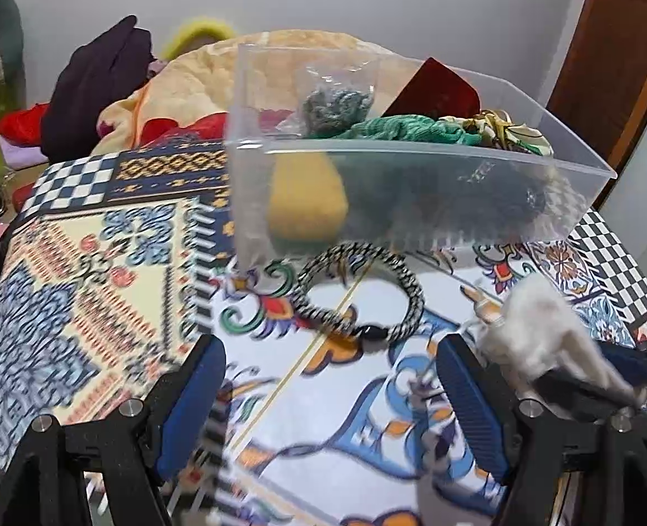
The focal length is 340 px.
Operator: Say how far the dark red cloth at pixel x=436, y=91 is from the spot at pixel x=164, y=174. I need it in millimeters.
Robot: Around 213 mm.
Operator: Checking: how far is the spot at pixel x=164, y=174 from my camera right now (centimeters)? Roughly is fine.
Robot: Around 23 cm.
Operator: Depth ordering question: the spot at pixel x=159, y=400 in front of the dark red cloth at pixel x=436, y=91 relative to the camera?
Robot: Yes.
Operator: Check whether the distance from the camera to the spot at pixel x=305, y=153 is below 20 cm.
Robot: Yes.
